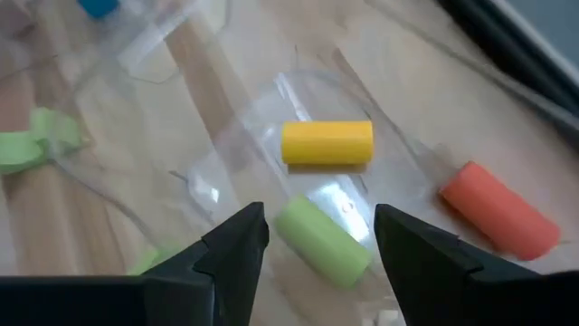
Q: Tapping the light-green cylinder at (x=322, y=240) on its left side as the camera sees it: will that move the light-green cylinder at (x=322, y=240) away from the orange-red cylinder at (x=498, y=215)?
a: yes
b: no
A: b
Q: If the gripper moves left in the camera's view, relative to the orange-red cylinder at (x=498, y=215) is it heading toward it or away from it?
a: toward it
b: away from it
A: b
